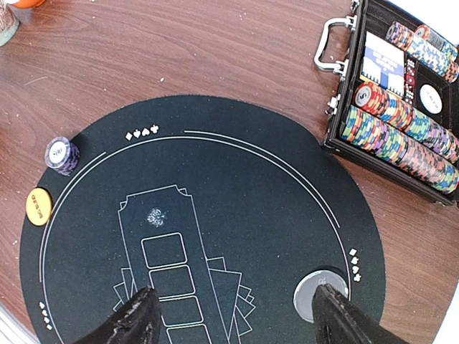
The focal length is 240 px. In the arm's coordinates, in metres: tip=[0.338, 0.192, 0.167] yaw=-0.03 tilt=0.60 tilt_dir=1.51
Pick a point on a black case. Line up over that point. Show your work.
Black case: pixel (374, 16)
Spot straight below the gripper: (233, 251)
Error right in the picture ≈ 0.224 m
Error up in the picture ≈ 0.323 m
Picture right, in the arm's axes = (cos(yaw), sin(yaw)) = (cos(-0.03), sin(-0.03)) = (1.000, -0.030)
Picture up, in the arm's axes = (-sin(yaw), cos(yaw)) = (0.030, 1.000)
Move = error right · picture right + error up · picture up = 0.224 · (1.000, -0.030) + 0.323 · (0.030, 1.000) = (0.234, 0.316) m
Goal = tip + move = (0.338, 0.192) + (0.234, 0.316) = (0.572, 0.508) m
Length of the move = √(0.234² + 0.316²) = 0.393 m
Lined up already (within 0.02 m)? 0.393 ≥ 0.02, so no
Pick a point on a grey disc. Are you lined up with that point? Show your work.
Grey disc: pixel (305, 290)
Spot straight below the gripper: (233, 251)
Error right in the picture ≈ 0.077 m
Error up in the picture ≈ -0.047 m
Picture right, in the arm's axes = (cos(yaw), sin(yaw)) = (cos(-0.03), sin(-0.03)) = (1.000, -0.030)
Picture up, in the arm's axes = (-sin(yaw), cos(yaw)) = (0.030, 1.000)
Move = error right · picture right + error up · picture up = 0.077 · (1.000, -0.030) + (-0.047) · (0.030, 1.000) = (0.076, -0.049) m
Goal = tip + move = (0.338, 0.192) + (0.076, -0.049) = (0.414, 0.143) m
Length of the move = √(0.076² + (-0.049)²) = 0.090 m
Lined up (within 0.02 m)? 0.090 ≥ 0.02, so no
